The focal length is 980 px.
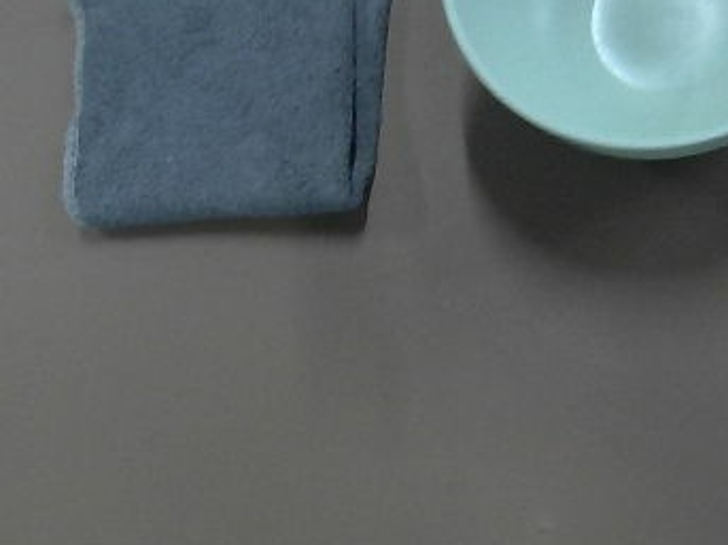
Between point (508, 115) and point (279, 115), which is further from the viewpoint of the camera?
point (279, 115)

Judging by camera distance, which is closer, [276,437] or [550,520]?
[550,520]

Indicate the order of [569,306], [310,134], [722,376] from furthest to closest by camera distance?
[310,134] → [569,306] → [722,376]

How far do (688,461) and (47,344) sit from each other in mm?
251

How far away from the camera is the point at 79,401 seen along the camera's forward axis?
1.291ft

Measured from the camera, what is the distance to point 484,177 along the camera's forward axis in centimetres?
35.3

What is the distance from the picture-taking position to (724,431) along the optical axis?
30.5 cm

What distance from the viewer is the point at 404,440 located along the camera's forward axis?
1.126ft

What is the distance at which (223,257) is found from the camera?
0.384 meters

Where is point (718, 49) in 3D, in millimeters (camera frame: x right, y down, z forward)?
(123, -78, 337)

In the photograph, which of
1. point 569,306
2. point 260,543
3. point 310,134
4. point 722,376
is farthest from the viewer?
point 310,134

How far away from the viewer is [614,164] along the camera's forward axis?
337mm

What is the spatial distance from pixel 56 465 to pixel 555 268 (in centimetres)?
20.8

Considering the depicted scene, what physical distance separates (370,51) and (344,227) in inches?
2.76

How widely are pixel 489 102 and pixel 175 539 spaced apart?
198 millimetres

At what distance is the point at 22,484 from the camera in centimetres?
39.6

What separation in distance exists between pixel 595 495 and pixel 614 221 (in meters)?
0.094

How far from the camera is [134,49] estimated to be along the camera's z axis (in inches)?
16.17

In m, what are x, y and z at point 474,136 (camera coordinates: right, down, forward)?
(0.040, -0.049, 0.358)

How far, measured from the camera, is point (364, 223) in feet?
1.201

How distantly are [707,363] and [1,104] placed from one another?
1.002 ft

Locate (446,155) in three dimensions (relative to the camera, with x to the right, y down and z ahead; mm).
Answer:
(30, -42, 360)
